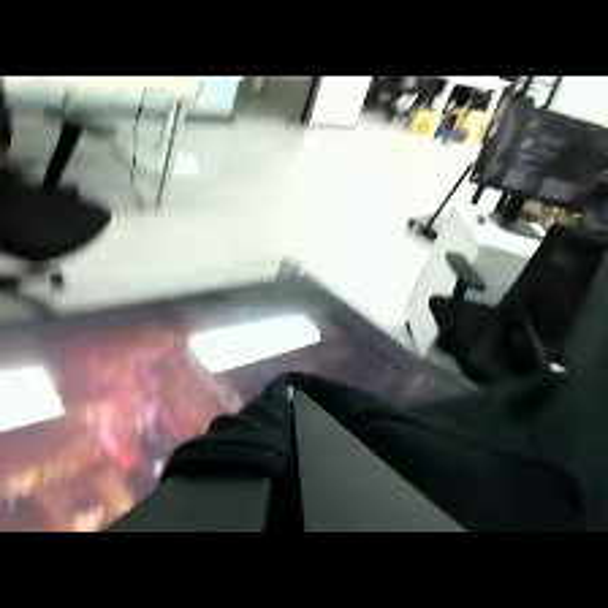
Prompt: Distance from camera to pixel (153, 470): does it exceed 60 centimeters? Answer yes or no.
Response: yes

